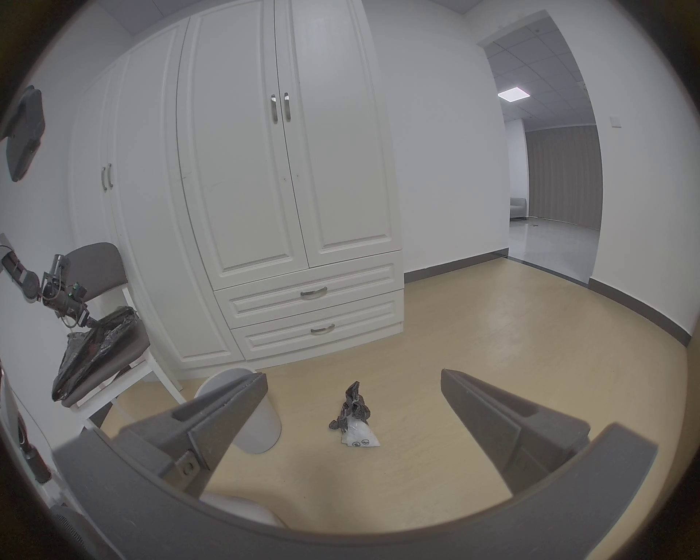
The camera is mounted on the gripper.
what is distance of the surface at (438, 219) to the camera
=> Roughly 1.37 meters.
How far from the camera would you say the surface at (487, 132) is?
=> Roughly 1.21 meters.
Distance from the surface at (393, 166) to the surface at (487, 132)?
=> Roughly 1.55 meters.
Which one is farther, camera-wise: the surface at (219, 380) or the surface at (423, 304)?
=> The surface at (423, 304).
Determine whether the surface at (393, 166) or the surface at (486, 159) is closer to the camera.
=> The surface at (393, 166).
Say the depth of the surface at (422, 229).
=> Roughly 1.37 meters.
